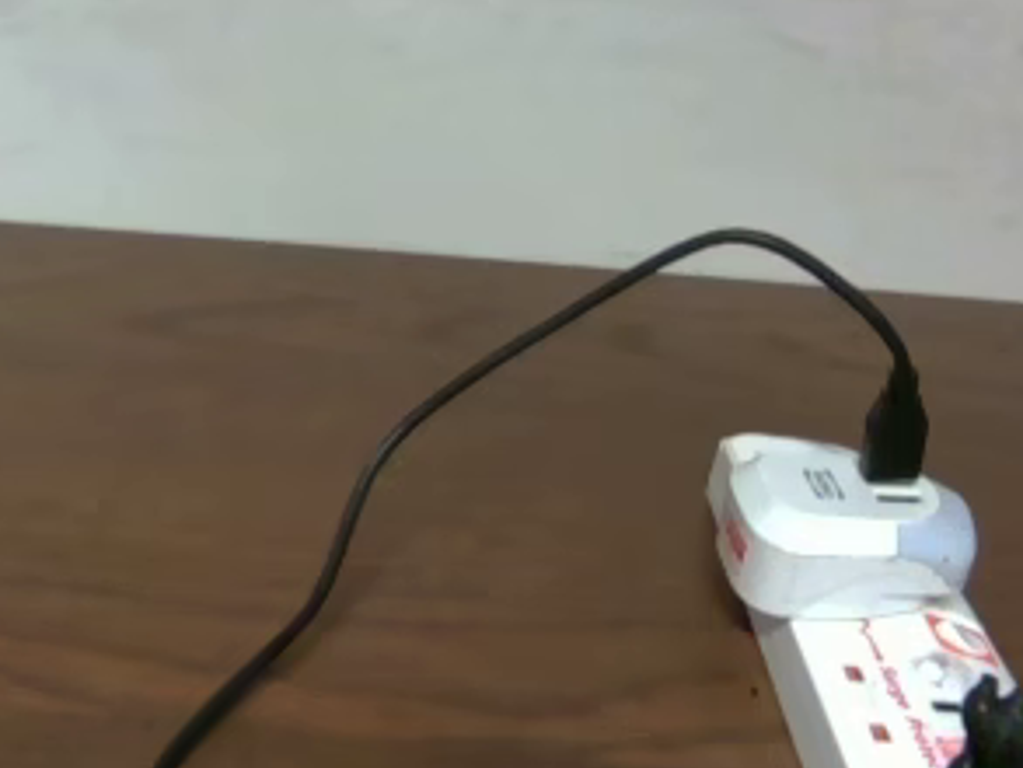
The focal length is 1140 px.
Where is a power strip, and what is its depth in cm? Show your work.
Position in the image: (846, 556)
Endpoints: (793, 740), (999, 663)
Size in the image = sqrt((999 - 793)^2 + (740 - 663)^2) = 220 px
Actual size: about 6.2 cm
Distance from the camera = focal length * actual size / size in the image = 1140 * 6.2 / 220 = 32.1 cm
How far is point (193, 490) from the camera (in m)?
0.419
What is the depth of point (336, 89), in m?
0.573
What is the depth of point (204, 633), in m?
0.354
